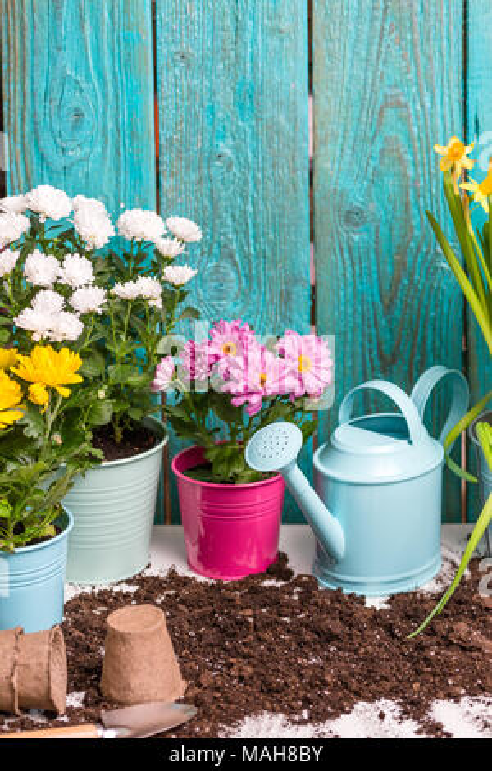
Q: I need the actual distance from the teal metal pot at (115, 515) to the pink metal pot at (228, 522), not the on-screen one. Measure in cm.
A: Straight line: 11.4 cm.
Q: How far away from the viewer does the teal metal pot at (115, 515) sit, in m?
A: Depth: 1.551 m.
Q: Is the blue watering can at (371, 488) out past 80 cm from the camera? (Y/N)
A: Y
